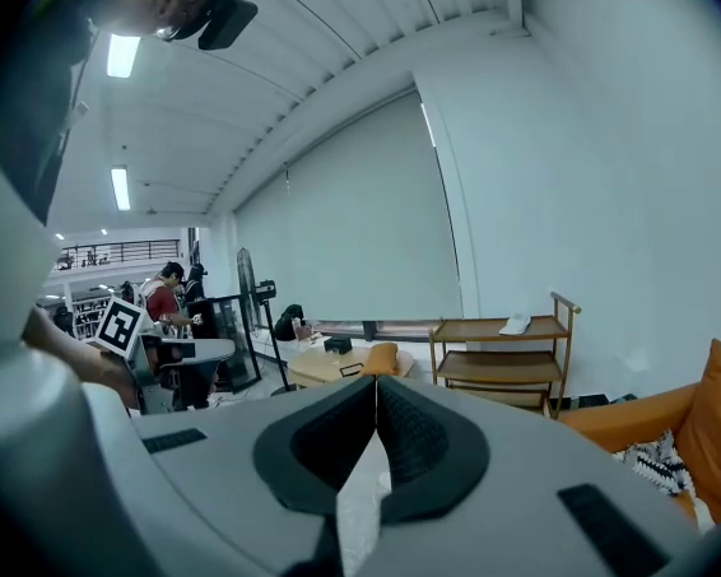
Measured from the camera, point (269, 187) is 2293 mm away.
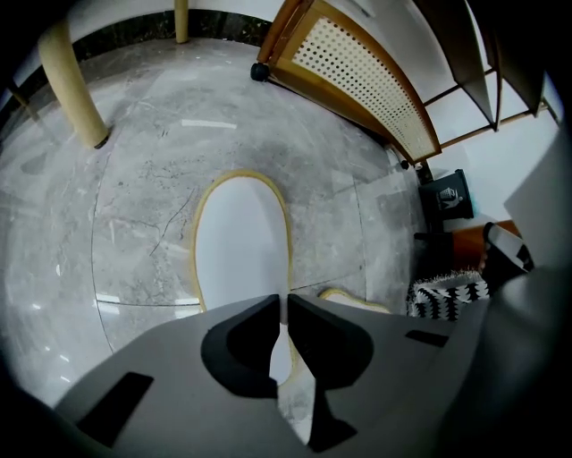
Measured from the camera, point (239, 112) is 162 mm away.
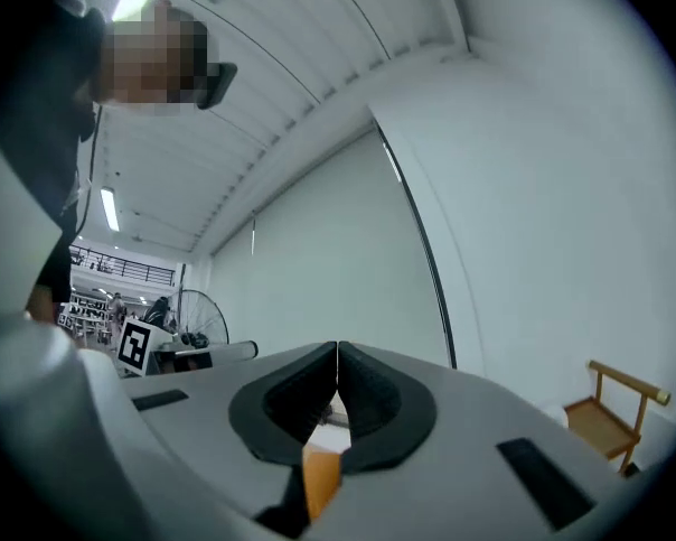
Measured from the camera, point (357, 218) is 1037 mm away.
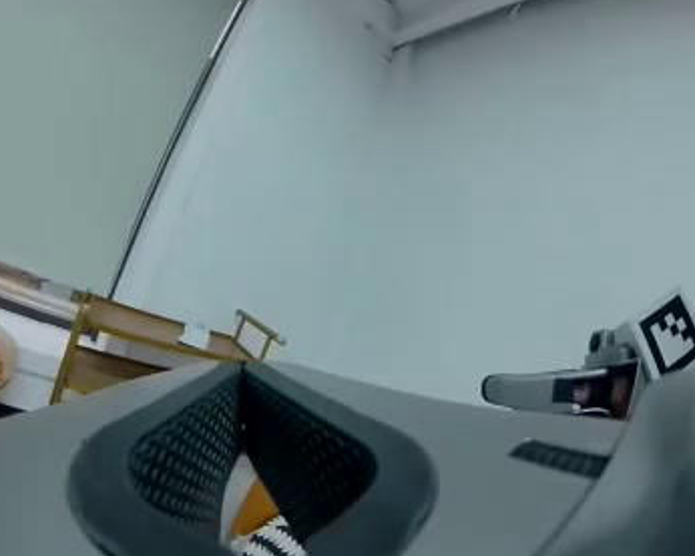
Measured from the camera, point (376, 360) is 1511 mm away.
